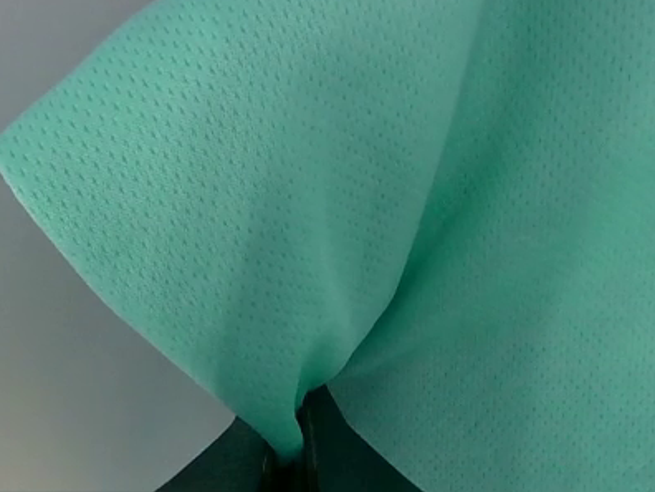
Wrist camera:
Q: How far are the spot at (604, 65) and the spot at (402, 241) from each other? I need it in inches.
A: 2.0 in.
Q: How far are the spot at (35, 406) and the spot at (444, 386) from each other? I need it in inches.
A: 3.8 in.
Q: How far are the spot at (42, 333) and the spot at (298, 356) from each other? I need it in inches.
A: 2.7 in.
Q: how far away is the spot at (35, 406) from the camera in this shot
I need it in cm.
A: 15.1 cm.
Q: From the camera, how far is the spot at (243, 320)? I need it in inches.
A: 4.4 in.
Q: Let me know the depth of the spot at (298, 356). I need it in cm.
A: 11.7 cm.
